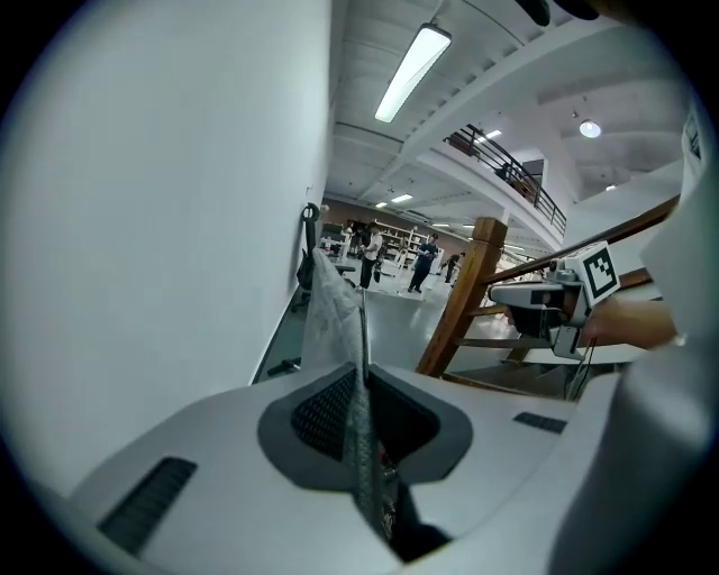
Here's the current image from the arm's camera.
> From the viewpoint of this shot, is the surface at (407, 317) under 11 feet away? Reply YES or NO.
YES.
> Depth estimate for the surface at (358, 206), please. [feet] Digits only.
15.2
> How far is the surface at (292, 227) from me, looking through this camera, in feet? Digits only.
4.4
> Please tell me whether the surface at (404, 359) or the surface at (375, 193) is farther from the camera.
surface at (375, 193)
